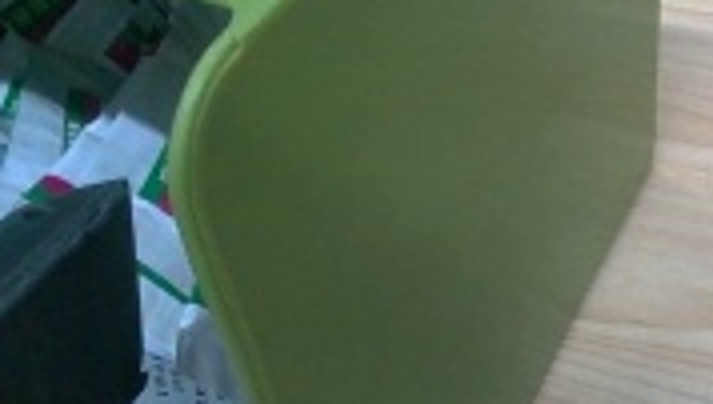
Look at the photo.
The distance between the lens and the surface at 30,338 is 3 in.
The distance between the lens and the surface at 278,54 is 3 in.
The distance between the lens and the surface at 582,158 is 7 in.
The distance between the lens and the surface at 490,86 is 5 in.
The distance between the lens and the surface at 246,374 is 4 in.
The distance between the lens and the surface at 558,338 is 8 in.
